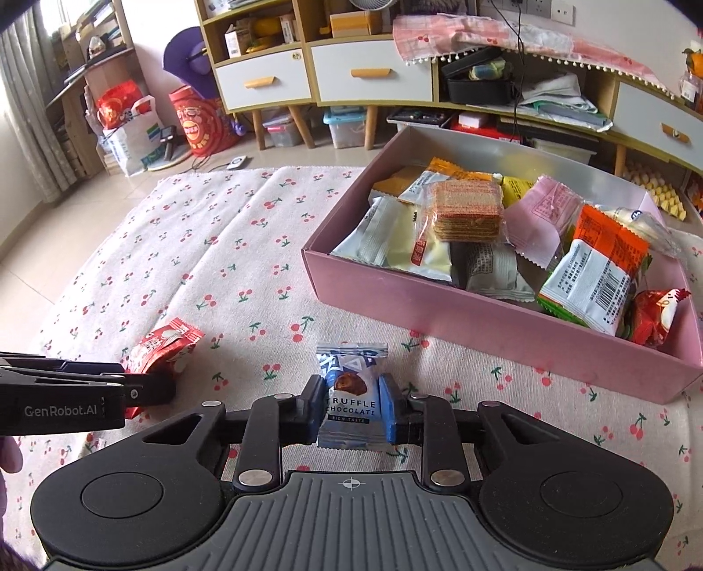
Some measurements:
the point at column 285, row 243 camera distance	25.0cm
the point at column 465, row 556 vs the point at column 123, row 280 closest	The point at column 465, row 556
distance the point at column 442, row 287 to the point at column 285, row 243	14.4cm
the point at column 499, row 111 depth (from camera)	72.4cm
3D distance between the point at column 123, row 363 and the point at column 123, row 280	10.4cm
